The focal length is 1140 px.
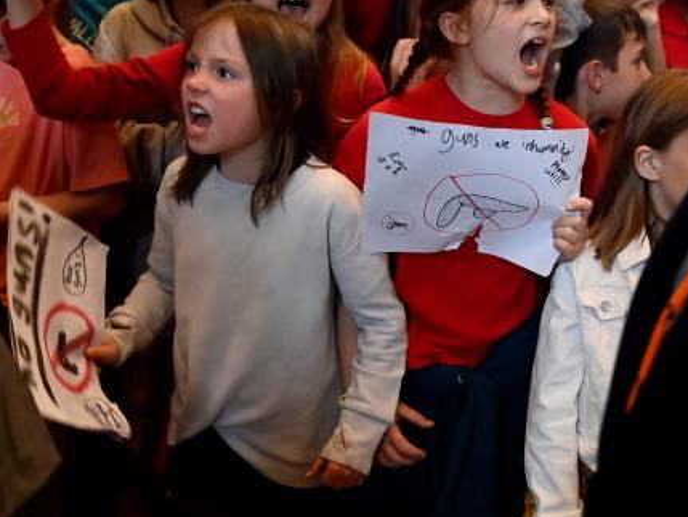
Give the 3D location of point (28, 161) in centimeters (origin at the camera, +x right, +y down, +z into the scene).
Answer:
(-63, -19, 223)

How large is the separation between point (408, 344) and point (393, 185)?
1.10 feet

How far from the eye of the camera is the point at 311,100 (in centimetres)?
200

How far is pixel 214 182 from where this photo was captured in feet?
6.62

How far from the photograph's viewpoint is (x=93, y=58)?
8.15ft

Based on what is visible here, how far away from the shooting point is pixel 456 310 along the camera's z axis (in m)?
2.05

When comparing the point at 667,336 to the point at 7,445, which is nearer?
the point at 667,336

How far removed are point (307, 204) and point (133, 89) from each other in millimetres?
487

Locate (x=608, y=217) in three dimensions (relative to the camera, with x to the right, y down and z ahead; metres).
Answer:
(0.45, -0.07, 1.98)

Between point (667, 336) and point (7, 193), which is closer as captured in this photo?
point (667, 336)

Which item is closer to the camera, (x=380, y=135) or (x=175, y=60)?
(x=380, y=135)

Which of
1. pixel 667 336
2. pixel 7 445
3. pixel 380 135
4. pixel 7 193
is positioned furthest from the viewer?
pixel 7 193

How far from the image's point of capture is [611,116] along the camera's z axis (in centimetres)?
255

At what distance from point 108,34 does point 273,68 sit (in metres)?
0.72

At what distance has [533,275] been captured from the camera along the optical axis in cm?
208

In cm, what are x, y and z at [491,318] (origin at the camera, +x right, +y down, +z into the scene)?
(26, 11, 206)

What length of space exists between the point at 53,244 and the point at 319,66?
590mm

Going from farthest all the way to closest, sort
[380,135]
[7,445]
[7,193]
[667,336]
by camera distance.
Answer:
[7,193] → [380,135] → [7,445] → [667,336]

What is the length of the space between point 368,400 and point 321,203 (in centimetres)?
35

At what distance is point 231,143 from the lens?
76.8 inches

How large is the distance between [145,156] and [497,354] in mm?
863

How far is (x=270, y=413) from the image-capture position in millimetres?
2039

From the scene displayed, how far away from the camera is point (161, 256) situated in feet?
6.96
